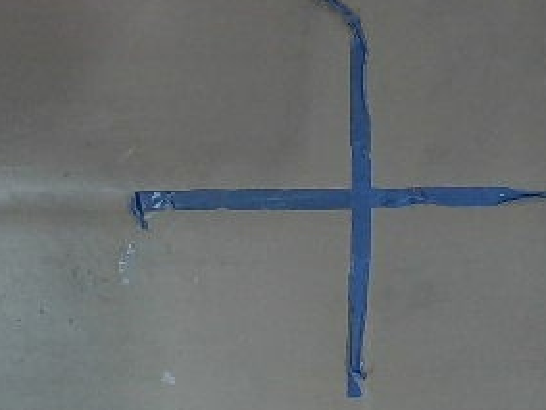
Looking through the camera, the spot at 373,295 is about 45 centimetres away.
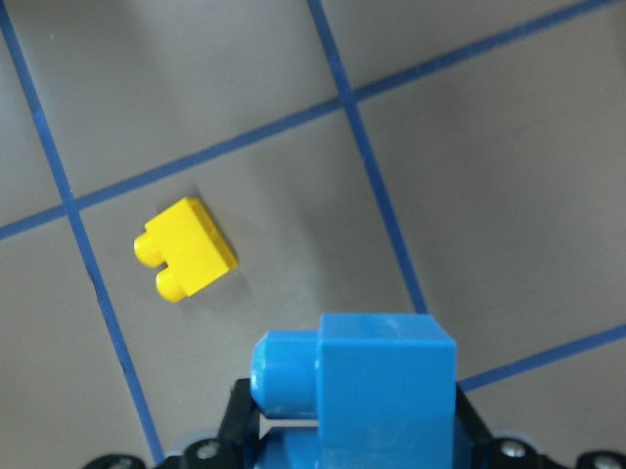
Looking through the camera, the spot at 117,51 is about 36 centimetres away.
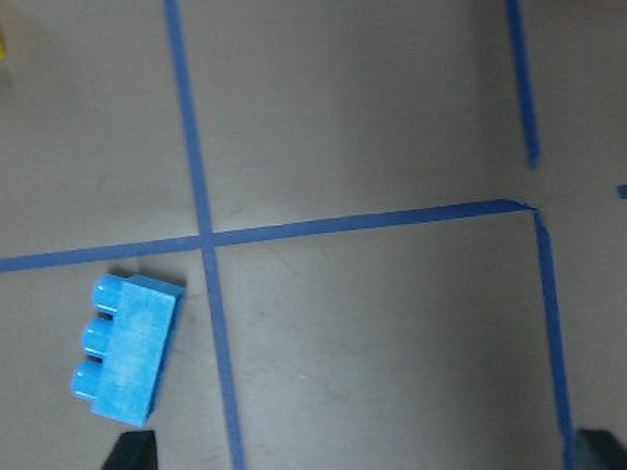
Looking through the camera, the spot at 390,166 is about 48 centimetres away.
